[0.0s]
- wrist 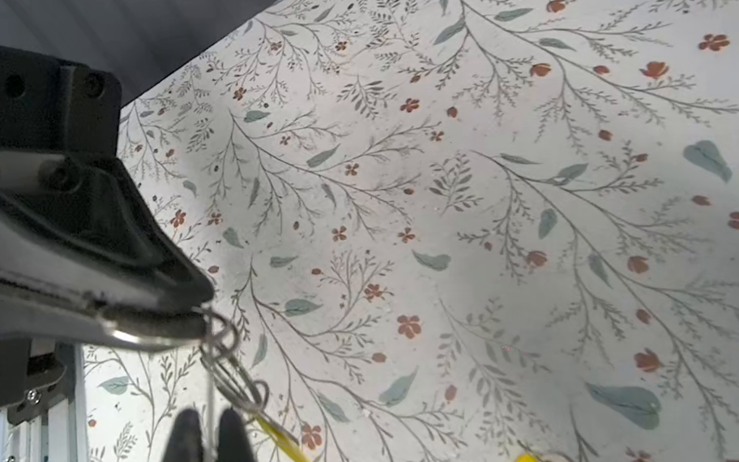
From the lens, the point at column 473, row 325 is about 0.407 meters away.
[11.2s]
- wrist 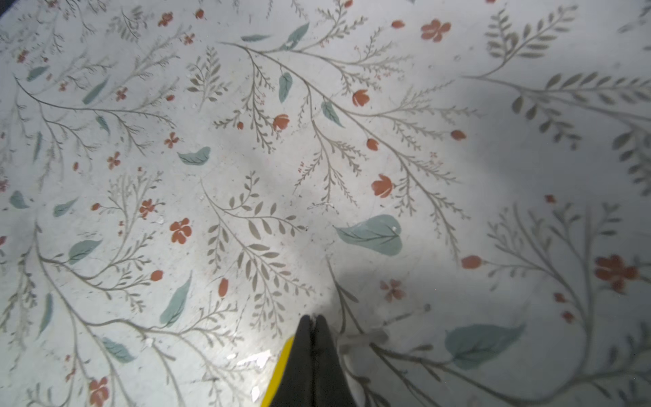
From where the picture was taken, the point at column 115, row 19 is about 0.240 meters away.
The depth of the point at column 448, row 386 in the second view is 0.096 meters.
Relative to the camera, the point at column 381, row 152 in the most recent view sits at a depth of 0.130 meters.
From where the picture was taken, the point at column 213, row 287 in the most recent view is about 0.134 meters away.
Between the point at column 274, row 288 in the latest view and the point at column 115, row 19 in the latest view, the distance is 0.313 meters.
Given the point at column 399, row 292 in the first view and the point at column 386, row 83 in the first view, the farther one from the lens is the point at column 386, row 83 in the first view.
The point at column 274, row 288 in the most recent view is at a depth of 0.125 meters.
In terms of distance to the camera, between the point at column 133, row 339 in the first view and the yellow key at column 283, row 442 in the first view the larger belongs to the yellow key at column 283, row 442 in the first view.
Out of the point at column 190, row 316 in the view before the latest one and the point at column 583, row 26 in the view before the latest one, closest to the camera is the point at column 190, row 316 in the view before the latest one.
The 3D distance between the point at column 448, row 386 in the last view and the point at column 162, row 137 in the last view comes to 0.224 meters.
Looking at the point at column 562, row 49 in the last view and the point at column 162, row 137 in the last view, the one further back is the point at column 162, row 137 in the last view.
